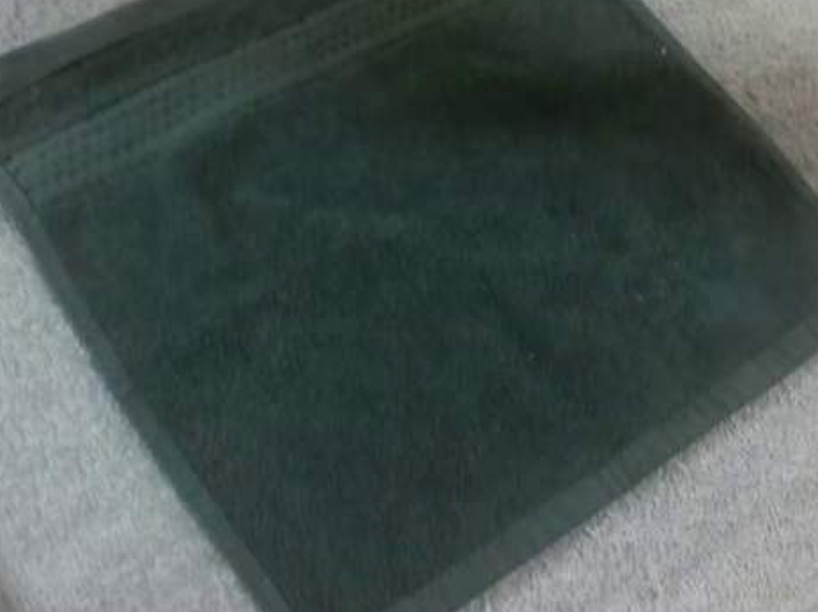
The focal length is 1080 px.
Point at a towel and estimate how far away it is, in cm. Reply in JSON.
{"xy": [429, 292], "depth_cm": 35.3}
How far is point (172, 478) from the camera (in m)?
0.32
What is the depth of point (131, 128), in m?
0.36
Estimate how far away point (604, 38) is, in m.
0.41
